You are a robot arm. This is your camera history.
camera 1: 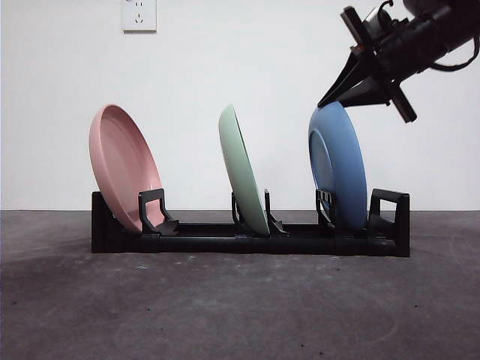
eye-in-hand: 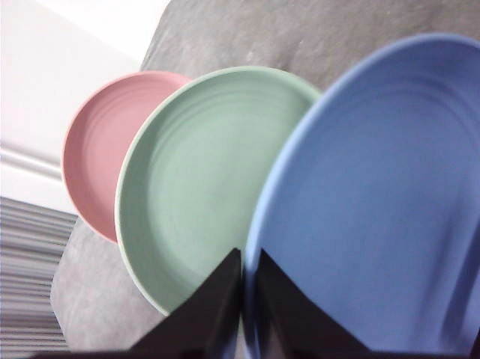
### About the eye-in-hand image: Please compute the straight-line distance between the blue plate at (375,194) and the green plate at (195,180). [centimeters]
Close to 13.9 centimetres.

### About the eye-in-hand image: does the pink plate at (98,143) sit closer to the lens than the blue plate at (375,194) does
no

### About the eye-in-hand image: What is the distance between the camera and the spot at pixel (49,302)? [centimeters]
Maybe 145.7 centimetres.

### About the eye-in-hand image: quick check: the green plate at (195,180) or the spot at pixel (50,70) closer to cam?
The green plate at (195,180) is nearer the lens.

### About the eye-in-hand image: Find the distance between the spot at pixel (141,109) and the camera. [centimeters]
Close to 37.7 centimetres.

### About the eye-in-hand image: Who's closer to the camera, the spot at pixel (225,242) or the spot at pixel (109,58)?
The spot at pixel (225,242) is nearer.

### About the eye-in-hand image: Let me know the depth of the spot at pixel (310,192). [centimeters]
13.0 centimetres.

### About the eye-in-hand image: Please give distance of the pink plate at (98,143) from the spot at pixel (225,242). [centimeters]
Estimated: 19.9 centimetres.

